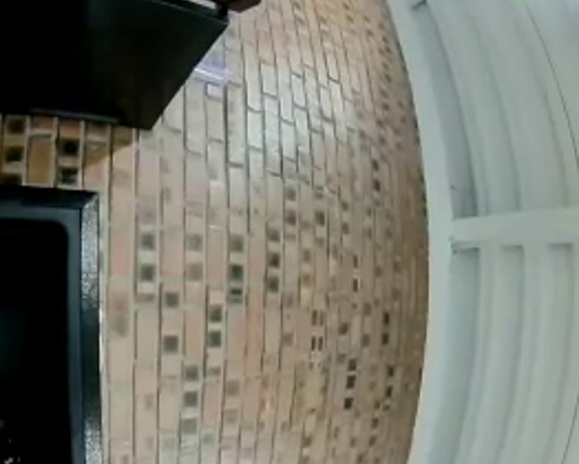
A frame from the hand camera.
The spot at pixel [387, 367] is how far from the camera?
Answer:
approx. 123.6 centimeters
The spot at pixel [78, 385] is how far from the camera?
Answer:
approx. 24.4 centimeters
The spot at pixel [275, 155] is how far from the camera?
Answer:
approx. 101.0 centimeters
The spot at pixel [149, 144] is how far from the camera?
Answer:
approx. 75.8 centimeters
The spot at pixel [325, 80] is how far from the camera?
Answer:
approx. 125.4 centimeters
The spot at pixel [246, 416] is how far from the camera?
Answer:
approx. 79.7 centimeters
